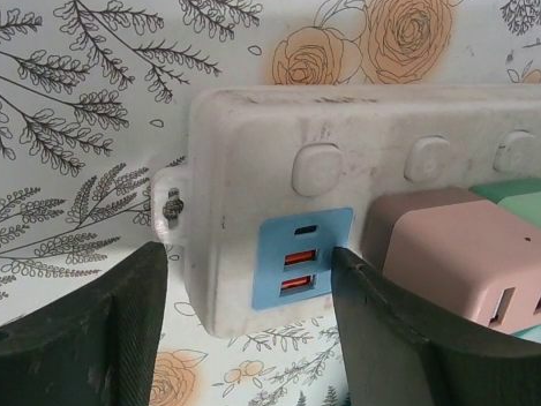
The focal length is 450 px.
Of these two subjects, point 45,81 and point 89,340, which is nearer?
point 89,340

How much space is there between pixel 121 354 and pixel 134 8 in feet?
0.291

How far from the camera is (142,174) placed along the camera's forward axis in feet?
0.463

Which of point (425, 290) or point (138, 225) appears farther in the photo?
point (138, 225)

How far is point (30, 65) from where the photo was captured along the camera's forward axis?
11.3 cm

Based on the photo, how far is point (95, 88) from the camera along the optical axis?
0.405 ft

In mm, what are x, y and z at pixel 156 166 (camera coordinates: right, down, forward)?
(-37, -12, 142)

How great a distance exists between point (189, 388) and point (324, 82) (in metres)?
0.139

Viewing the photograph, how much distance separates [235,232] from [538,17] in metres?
0.157

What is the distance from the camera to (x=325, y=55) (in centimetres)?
15.2

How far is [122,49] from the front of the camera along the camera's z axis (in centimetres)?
12.2

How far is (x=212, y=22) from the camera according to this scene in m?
0.130

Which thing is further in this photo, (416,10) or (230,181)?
(416,10)

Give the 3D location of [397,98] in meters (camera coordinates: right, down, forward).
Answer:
(0.039, -0.033, 0.143)

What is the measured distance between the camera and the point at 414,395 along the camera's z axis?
72 millimetres

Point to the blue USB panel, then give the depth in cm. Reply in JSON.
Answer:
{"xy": [303, 258], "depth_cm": 14.5}

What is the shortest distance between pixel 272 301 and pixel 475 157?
84mm

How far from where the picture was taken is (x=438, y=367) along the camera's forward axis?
63 mm
